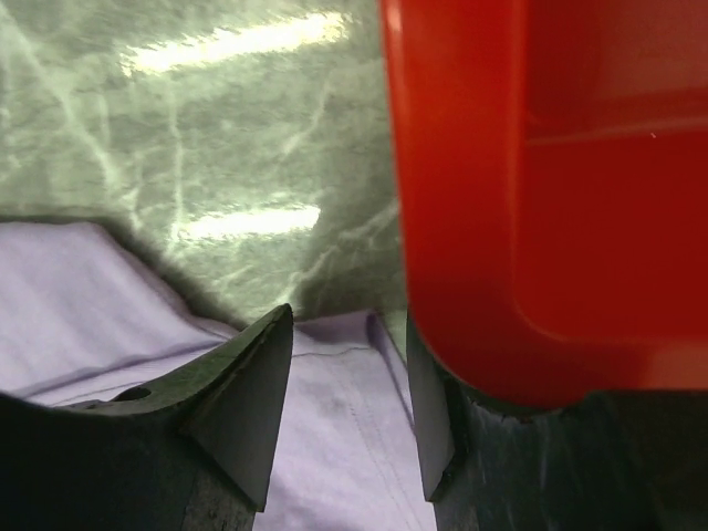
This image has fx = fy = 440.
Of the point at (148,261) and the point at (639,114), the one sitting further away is the point at (148,261).
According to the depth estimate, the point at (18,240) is 16 centimeters from the camera.
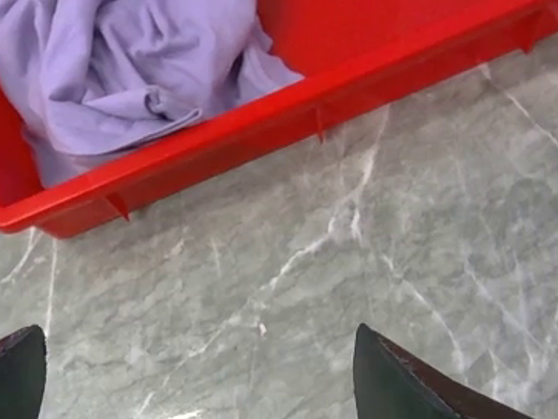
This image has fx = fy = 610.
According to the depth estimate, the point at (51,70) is 39 centimeters from the camera.
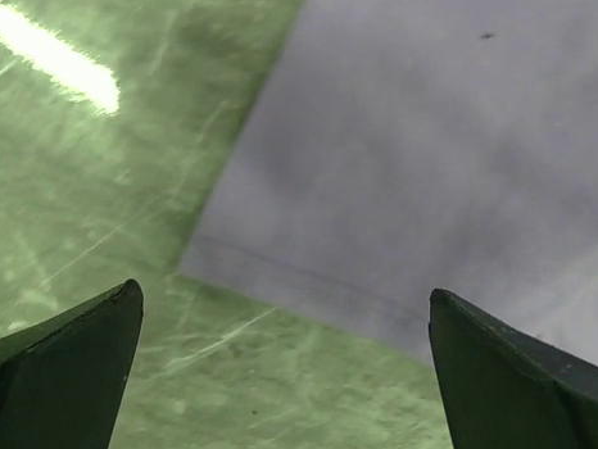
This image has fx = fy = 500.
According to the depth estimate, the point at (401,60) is 17 centimeters from the camera.
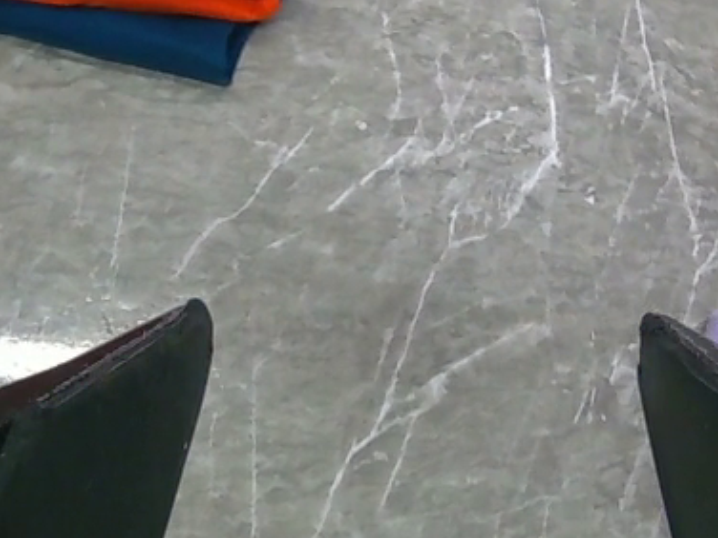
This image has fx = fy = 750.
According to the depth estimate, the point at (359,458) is 45 centimeters from the camera.
